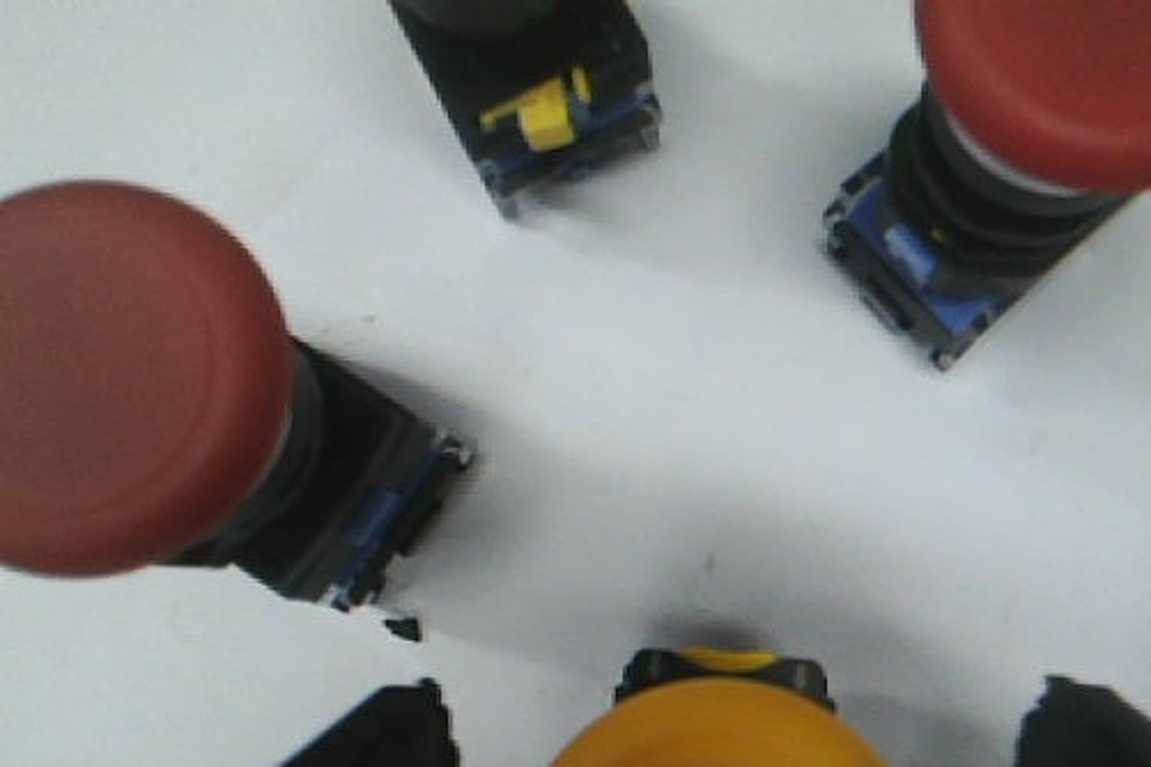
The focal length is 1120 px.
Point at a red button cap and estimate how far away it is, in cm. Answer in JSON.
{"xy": [145, 345], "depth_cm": 10.6}
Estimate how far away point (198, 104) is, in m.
0.19
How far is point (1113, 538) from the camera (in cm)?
18.1
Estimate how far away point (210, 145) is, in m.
0.19
